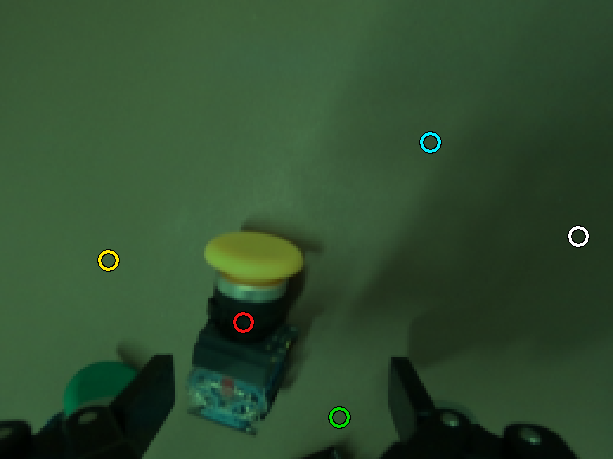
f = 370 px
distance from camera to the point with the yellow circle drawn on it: 18.6 cm
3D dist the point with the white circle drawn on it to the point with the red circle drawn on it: 12.6 cm
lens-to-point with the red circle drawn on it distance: 12.9 cm
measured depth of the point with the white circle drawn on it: 13.6 cm
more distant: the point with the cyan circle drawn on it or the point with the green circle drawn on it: the point with the green circle drawn on it
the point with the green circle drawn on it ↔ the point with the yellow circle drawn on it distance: 13.7 cm
